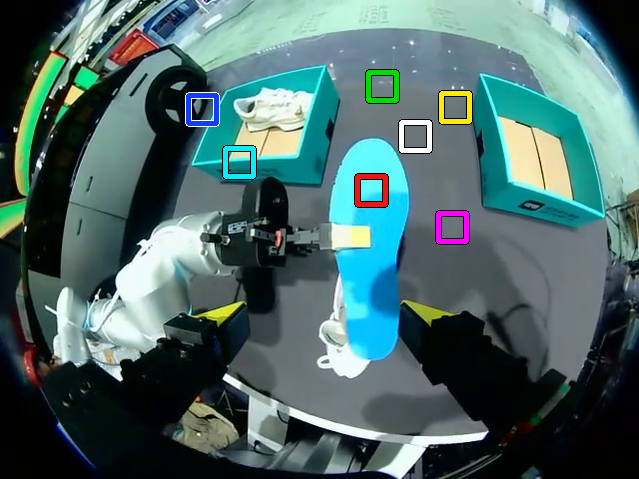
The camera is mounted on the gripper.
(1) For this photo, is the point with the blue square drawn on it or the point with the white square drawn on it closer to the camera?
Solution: point with the white square drawn on it
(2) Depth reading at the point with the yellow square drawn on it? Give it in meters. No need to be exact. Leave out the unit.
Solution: 0.43
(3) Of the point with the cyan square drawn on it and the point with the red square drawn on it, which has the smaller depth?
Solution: point with the red square drawn on it
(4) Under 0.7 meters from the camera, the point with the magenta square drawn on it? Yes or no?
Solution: yes
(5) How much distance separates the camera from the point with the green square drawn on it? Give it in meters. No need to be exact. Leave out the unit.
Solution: 0.52
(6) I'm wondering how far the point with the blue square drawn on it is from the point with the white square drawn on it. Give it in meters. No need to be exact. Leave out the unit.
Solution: 2.90
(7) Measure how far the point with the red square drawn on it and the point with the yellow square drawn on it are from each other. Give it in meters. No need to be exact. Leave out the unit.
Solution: 0.48
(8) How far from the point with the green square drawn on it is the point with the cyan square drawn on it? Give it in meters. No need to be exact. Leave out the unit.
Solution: 0.47
